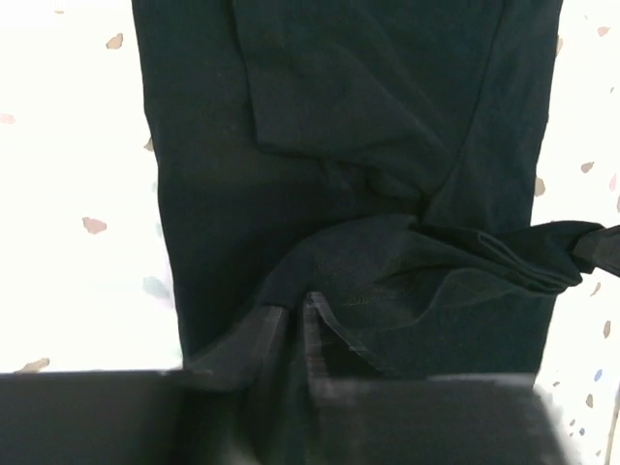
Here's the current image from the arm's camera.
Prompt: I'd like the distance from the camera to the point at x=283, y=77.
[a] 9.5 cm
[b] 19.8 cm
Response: b

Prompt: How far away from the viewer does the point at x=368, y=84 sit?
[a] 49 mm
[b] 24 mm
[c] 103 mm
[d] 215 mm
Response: d

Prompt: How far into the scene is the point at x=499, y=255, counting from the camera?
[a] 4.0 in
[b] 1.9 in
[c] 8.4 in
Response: c

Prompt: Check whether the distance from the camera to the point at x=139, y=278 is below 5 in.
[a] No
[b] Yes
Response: a

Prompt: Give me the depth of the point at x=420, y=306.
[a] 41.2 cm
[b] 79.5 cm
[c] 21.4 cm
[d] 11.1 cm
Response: c

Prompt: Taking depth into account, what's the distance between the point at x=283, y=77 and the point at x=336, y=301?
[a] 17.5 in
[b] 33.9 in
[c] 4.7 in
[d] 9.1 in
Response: c

